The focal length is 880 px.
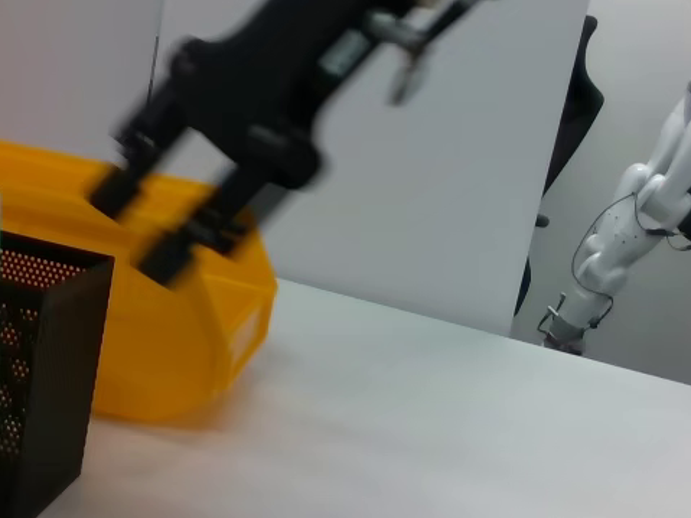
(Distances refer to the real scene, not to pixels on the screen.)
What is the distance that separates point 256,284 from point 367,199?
0.281 m

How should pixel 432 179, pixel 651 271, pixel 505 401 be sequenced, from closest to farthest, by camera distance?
pixel 505 401, pixel 432 179, pixel 651 271

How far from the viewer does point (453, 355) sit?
28.42 inches

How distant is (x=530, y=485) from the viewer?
1.686 ft

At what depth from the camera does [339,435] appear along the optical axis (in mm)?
526

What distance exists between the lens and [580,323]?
6.297 feet

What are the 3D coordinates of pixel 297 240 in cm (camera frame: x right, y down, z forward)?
(-4.7, -1.9, 86.6)

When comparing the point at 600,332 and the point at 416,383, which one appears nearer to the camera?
the point at 416,383

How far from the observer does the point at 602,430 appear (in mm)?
621

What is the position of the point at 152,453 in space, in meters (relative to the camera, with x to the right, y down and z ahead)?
(-0.100, 0.101, 0.457)

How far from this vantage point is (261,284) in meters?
0.584

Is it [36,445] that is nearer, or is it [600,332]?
[36,445]

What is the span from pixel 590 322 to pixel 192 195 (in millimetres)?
1502

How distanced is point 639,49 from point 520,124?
5.517 feet

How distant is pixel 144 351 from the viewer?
18.54 inches

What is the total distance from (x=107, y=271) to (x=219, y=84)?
4.15 inches

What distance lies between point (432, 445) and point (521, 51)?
1.324 ft

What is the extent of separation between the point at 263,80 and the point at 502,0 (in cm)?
49.5

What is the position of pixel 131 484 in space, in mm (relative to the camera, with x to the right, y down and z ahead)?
(-102, 108, 423)

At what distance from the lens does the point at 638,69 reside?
2.327 meters

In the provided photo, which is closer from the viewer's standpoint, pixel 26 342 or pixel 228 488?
pixel 26 342

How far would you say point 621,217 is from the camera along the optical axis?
6.129 feet

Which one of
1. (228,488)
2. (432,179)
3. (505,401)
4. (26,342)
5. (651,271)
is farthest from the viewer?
(651,271)
